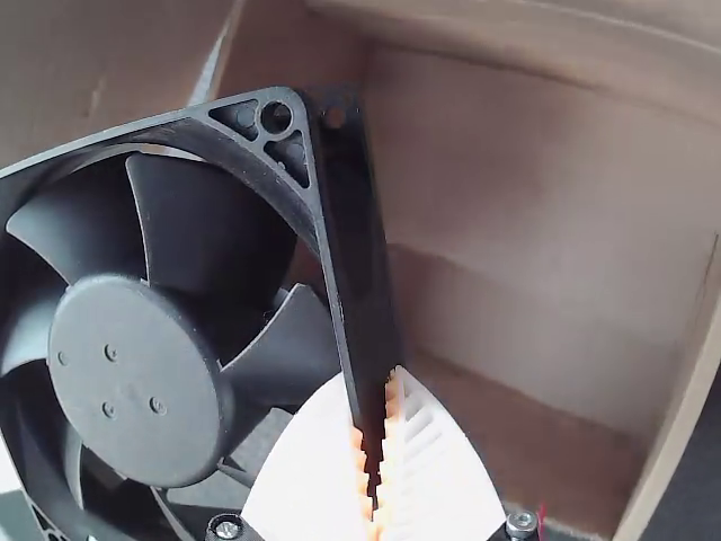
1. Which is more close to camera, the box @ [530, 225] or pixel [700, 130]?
pixel [700, 130]
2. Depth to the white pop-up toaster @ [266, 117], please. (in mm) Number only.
can't see any white pop-up toaster
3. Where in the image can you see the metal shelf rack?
not in the image
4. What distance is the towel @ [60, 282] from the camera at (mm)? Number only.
no towel in this image
